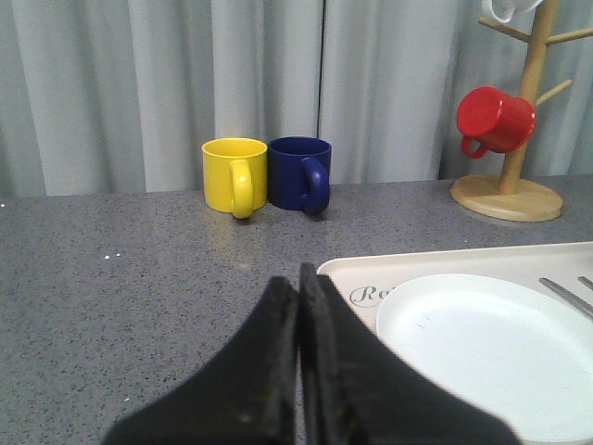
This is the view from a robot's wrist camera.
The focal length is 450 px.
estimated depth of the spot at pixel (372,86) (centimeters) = 67
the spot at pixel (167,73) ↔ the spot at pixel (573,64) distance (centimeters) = 60
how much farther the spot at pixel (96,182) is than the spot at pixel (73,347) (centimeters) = 30
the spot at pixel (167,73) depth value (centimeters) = 63
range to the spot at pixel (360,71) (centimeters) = 66
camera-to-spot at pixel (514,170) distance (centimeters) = 64
